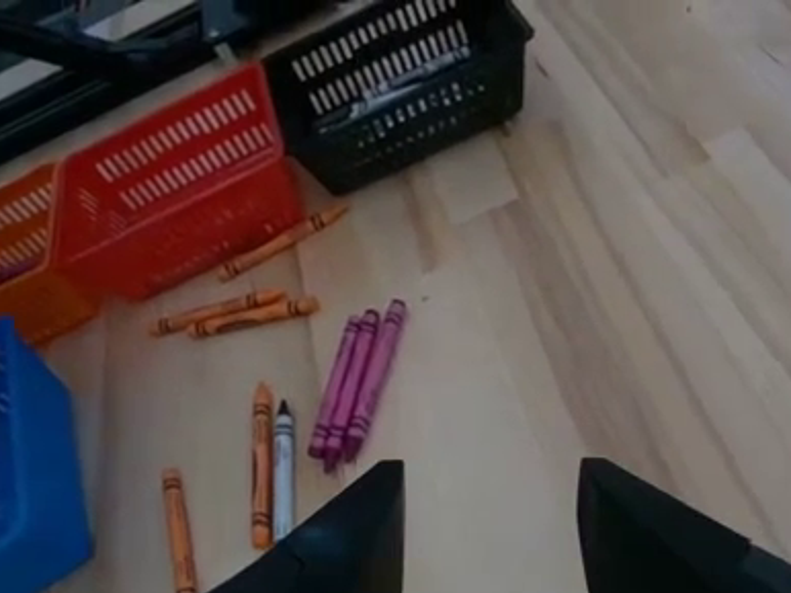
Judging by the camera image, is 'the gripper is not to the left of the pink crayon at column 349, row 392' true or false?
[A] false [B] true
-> [B]
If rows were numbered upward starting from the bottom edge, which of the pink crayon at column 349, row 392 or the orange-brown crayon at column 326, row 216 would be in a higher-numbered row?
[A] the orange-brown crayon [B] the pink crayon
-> [A]
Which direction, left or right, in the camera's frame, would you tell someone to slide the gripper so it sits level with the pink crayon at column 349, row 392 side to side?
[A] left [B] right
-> [A]
